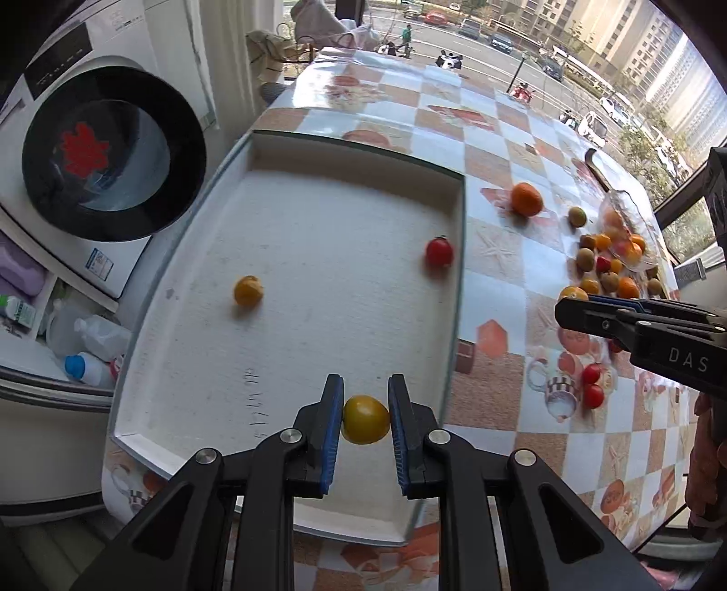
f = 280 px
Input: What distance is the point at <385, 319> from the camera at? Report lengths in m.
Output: around 0.203 m
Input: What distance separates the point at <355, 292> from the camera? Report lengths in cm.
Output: around 20.6 cm
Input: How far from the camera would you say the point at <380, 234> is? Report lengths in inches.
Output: around 9.0 in
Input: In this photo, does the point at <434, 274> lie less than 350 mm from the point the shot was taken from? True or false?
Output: true
